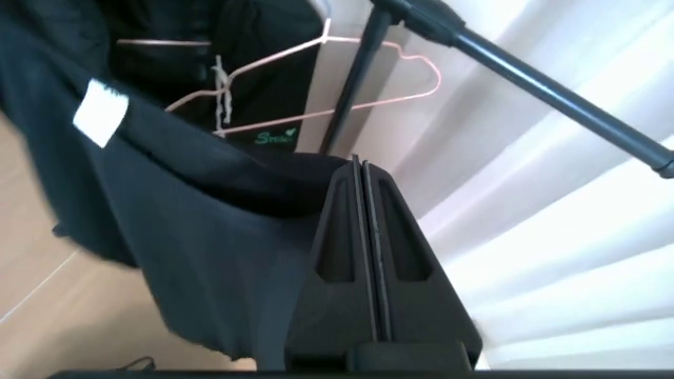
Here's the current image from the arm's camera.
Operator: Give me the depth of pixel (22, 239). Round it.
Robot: 113 centimetres
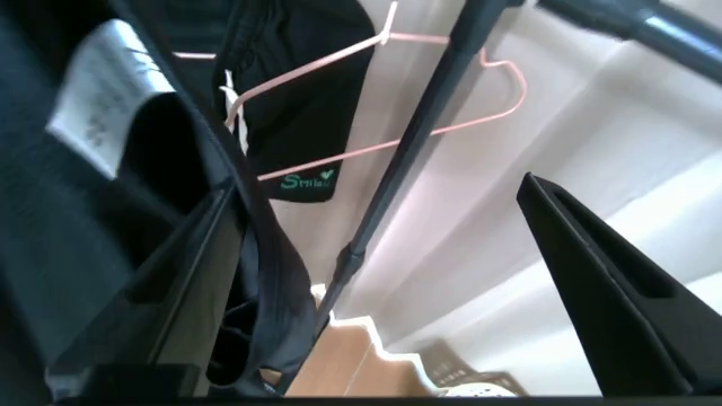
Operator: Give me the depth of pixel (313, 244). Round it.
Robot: 99 centimetres
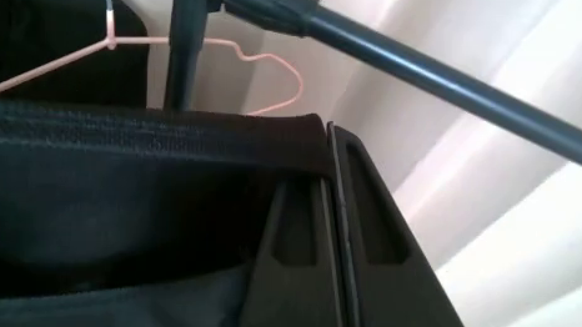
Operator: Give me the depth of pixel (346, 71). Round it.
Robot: 54 centimetres
